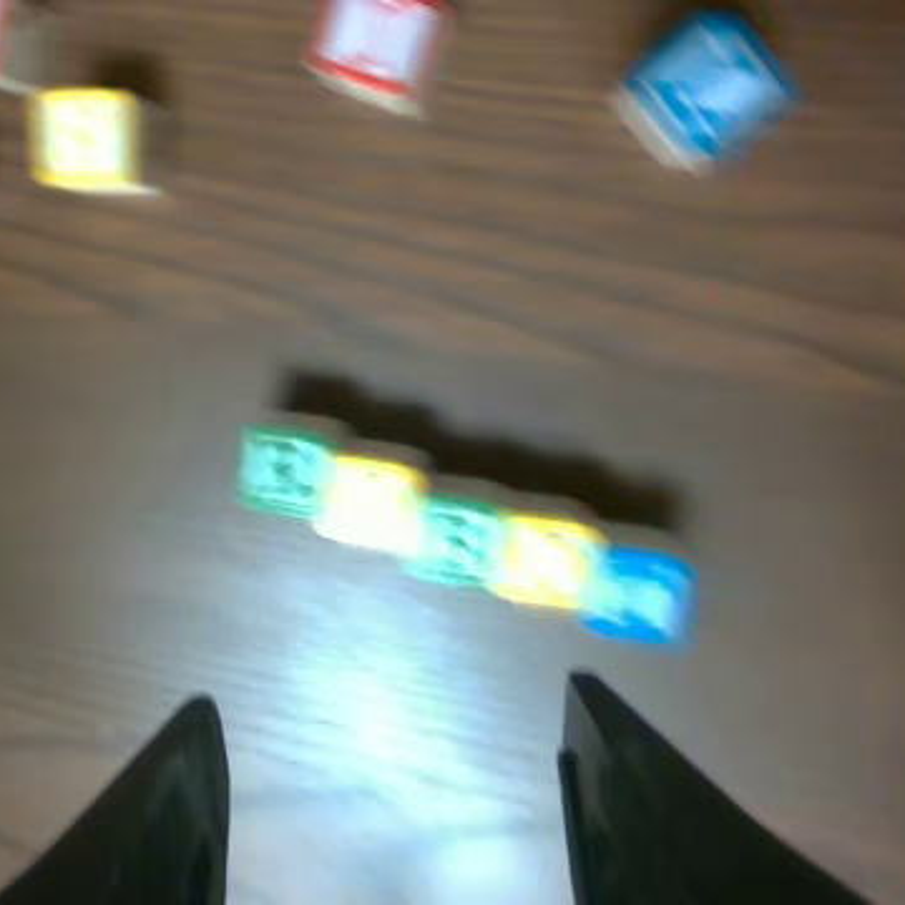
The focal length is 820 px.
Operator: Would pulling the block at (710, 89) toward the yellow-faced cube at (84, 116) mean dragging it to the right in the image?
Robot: No.
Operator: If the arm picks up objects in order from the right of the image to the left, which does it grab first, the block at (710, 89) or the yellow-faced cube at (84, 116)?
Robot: The block.
